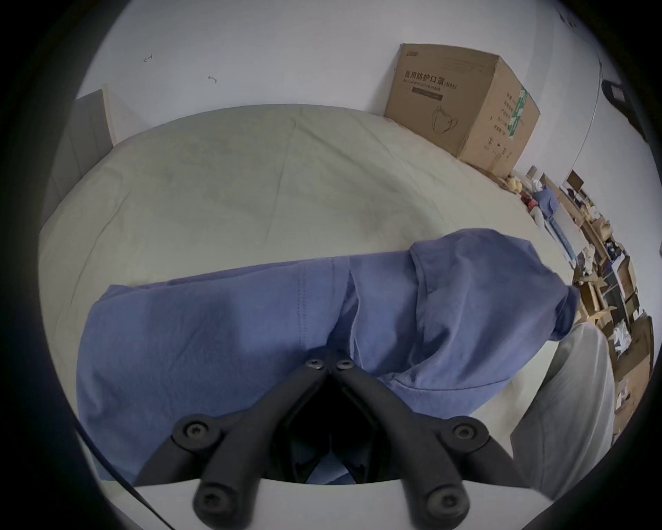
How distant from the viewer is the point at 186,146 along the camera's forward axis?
29.6 cm

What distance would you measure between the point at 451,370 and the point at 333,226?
0.543 feet

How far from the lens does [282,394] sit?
6.5 centimetres

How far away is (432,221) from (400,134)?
0.535 m

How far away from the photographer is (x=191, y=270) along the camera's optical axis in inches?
5.45

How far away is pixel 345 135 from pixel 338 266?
40.5 cm

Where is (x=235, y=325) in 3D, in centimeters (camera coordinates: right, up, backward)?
(-6.3, -4.0, -11.5)

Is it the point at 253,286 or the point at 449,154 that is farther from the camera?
the point at 449,154

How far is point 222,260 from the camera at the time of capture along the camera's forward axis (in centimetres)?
15.0

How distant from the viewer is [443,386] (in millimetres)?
104

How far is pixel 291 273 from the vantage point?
0.140 metres

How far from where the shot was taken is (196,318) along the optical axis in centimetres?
11.2

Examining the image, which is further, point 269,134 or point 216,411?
point 269,134

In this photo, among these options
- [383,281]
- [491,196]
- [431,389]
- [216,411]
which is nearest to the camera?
[216,411]

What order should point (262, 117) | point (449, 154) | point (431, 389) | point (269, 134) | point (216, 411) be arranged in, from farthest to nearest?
point (449, 154)
point (262, 117)
point (269, 134)
point (431, 389)
point (216, 411)

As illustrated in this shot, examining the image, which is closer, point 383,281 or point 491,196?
point 383,281

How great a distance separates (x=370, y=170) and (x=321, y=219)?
0.160m

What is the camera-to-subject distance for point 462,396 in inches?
3.94

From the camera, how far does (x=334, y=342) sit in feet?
0.399

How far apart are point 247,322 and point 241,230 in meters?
0.095

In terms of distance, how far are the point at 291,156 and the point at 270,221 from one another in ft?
0.540

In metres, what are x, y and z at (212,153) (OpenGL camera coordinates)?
(-0.214, 0.203, -0.272)

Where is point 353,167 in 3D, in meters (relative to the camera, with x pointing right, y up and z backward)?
(0.035, 0.157, -0.287)
